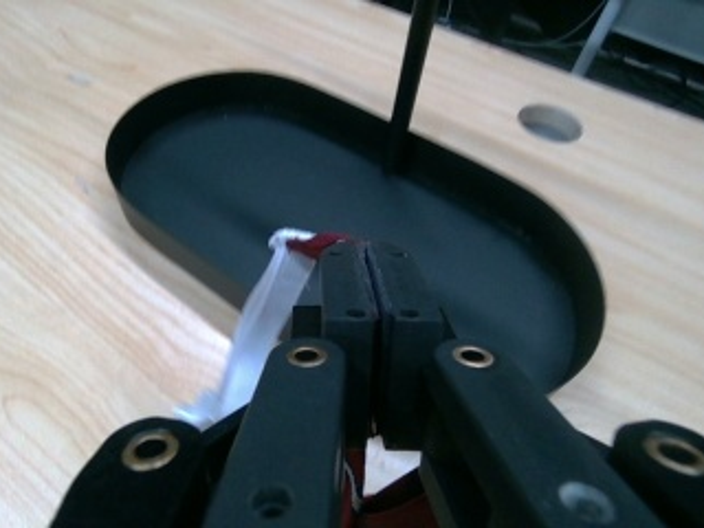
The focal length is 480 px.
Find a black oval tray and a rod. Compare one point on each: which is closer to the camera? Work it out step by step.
Black oval tray: at (232, 166), depth ≈ 31.4 cm
Rod: at (414, 67), depth ≈ 26.5 cm
Depths: 26.5 < 31.4
Answer: rod
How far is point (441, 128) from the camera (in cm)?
35.6
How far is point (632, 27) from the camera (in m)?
1.32
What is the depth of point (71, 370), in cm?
22.2
